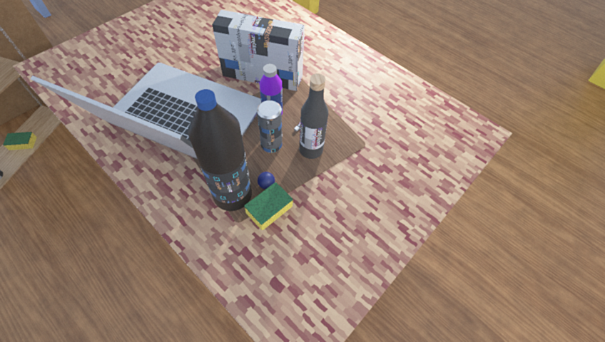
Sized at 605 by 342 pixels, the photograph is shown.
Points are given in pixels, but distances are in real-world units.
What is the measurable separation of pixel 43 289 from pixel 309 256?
43.97 inches

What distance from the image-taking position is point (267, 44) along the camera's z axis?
86.1 cm

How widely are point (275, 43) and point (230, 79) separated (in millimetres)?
202

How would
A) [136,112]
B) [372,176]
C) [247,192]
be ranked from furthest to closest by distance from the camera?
1. [136,112]
2. [372,176]
3. [247,192]

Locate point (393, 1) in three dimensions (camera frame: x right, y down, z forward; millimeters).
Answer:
(596, -1110, 2289)

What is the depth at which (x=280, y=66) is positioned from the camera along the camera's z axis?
35.83 inches

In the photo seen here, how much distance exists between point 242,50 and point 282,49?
4.38 inches

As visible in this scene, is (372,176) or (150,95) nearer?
(372,176)

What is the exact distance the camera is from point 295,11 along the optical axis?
1.169m

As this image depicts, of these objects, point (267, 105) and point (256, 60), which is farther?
point (256, 60)

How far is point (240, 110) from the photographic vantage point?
91.1 cm

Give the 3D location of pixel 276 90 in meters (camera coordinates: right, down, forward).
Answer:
(-0.062, -0.190, 0.829)

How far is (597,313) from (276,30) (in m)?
1.502

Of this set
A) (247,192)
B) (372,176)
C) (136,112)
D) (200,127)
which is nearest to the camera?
(200,127)

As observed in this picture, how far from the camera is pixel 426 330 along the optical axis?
4.044 feet

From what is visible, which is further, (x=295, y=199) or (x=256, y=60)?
(x=256, y=60)

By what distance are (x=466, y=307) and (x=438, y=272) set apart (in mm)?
150

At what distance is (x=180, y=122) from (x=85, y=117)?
254mm

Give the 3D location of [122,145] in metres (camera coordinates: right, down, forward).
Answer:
(-0.442, -0.062, 0.856)

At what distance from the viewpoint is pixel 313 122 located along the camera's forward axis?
73.5 cm

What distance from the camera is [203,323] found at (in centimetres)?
122.0

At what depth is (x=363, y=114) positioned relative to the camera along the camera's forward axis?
93.8 centimetres

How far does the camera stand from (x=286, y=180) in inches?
32.14
